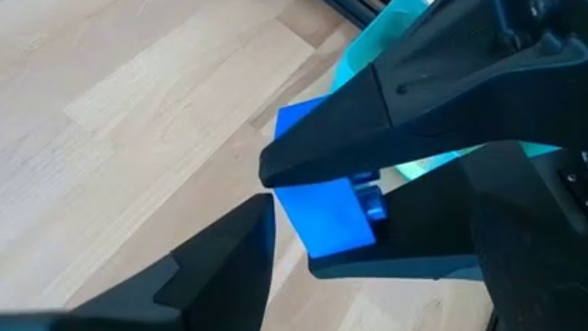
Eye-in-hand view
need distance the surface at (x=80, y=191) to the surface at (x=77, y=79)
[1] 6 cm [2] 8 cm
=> 2
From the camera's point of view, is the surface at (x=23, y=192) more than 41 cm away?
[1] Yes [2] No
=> 2
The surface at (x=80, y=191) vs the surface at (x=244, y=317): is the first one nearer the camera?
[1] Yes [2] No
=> 2
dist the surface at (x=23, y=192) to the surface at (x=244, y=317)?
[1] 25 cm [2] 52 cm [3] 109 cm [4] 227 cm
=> 1
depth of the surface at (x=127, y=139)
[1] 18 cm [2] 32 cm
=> 2
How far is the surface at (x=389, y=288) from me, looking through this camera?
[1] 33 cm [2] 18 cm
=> 1
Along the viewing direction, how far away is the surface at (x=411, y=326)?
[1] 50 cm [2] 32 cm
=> 2
